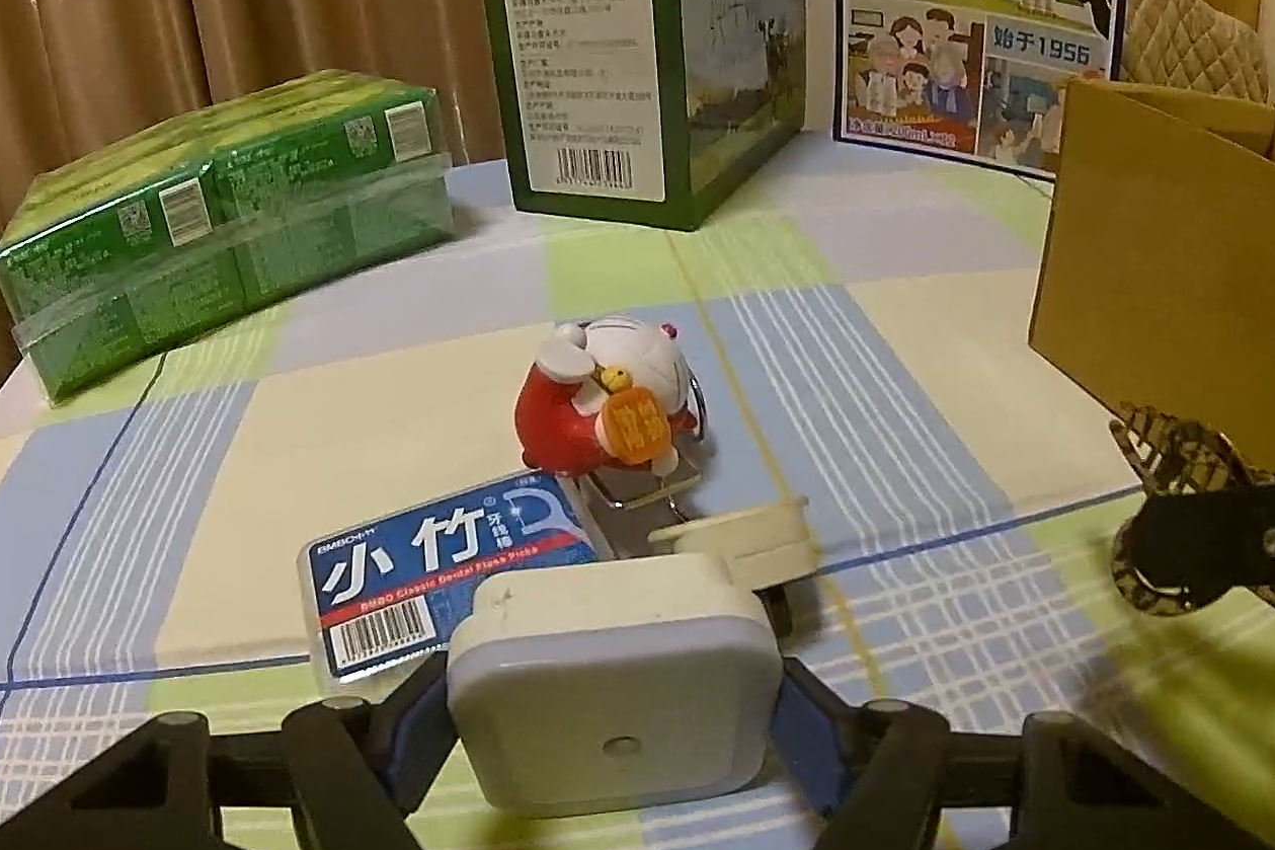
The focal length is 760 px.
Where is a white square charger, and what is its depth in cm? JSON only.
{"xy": [614, 694], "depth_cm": 13.1}
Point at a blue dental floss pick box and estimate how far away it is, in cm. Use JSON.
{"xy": [447, 572], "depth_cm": 19.5}
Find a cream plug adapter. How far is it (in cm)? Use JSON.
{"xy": [755, 542], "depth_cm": 18.5}
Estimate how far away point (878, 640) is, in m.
0.204
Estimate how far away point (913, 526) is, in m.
0.236
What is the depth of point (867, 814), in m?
0.073
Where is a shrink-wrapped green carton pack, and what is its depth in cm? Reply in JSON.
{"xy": [234, 228], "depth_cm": 35.3}
